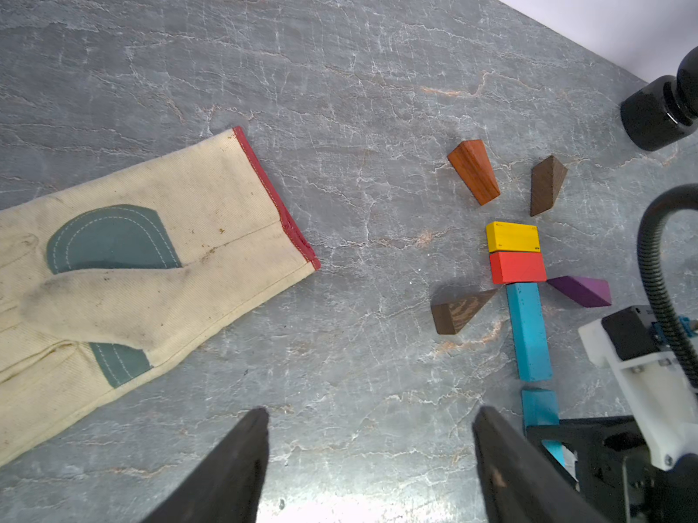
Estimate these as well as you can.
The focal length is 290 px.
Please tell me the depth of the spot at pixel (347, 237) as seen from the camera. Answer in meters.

0.270 meters

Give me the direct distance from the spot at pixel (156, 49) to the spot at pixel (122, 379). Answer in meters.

0.248 meters

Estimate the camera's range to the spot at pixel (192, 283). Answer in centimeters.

21.4 centimeters

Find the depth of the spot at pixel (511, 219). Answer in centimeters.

32.7 centimeters

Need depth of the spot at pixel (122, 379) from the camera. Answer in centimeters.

19.6 centimeters

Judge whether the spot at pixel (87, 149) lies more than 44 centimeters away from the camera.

no

